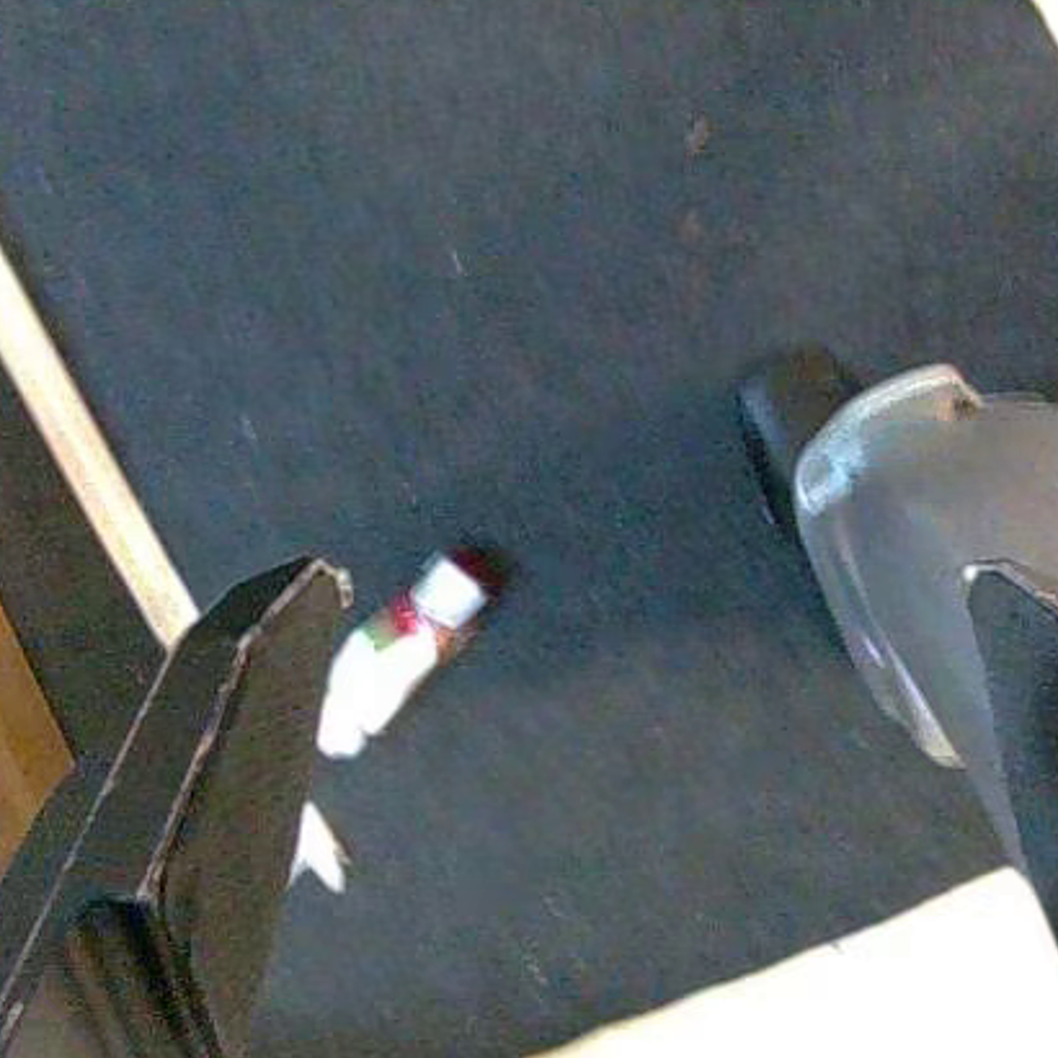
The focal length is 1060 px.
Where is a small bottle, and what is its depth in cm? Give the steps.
Position in the image: (434, 618)
Endpoints: (371, 617), (428, 674)
Size in the image = √((428 − 371)² + (674 − 617)²) = 81 px
Real size ≈ 5.0 cm
Depth = focal length × real size ÷ size in the image = 1060 × 5.0 ÷ 81 = 65.4 cm
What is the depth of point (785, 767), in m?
0.636
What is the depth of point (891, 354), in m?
0.610
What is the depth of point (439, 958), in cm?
67.4
